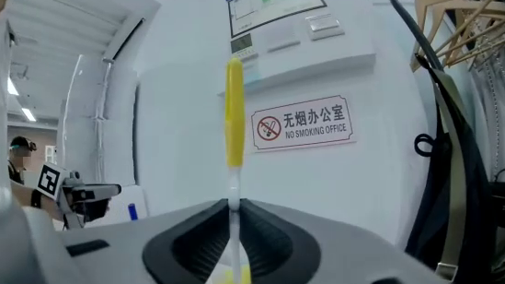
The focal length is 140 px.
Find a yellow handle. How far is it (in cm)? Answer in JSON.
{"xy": [234, 99], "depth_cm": 10.9}
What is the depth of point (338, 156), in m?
0.277
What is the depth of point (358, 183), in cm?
24.6
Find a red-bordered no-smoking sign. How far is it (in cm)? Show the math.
Pixel: (268, 128)
Opposite edges: (269, 116), (269, 140)
Apparent size = 140 - 116 = 24 px
Actual size ≈ 6.5 cm
Depth = focal length · actual size / apparent size = 140 · 6.5 / 24 = 37.9 cm
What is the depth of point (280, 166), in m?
0.344
